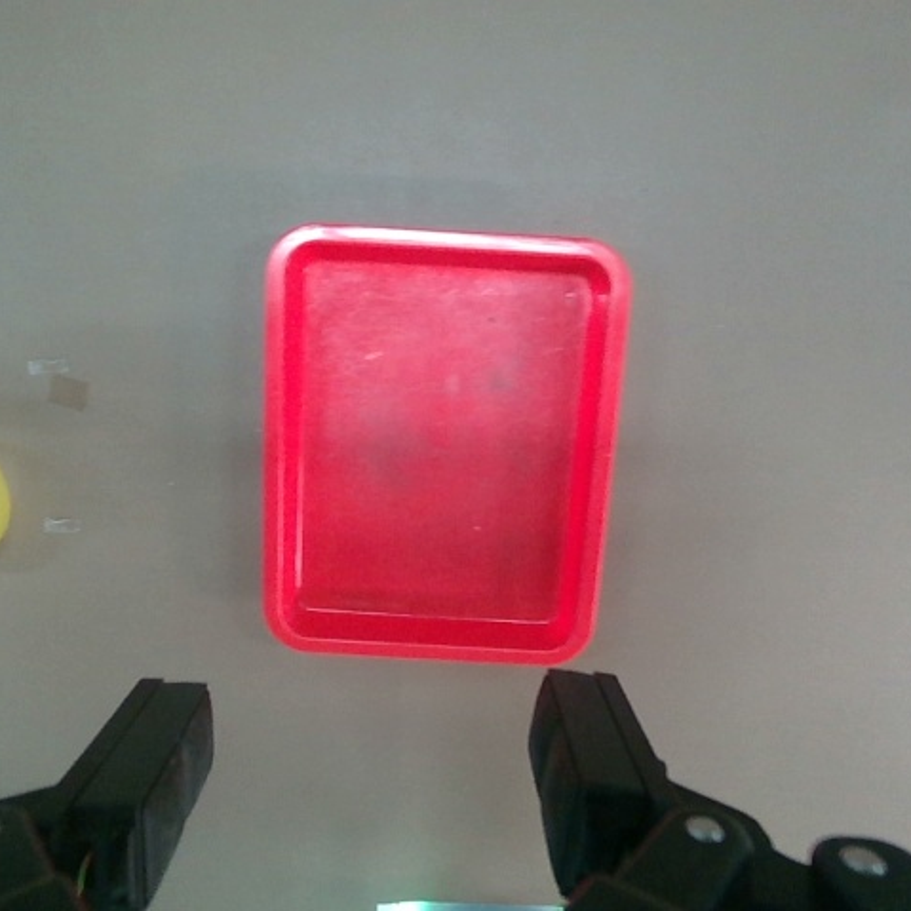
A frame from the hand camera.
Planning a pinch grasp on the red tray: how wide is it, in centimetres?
26.2
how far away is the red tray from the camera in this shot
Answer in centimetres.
57.3
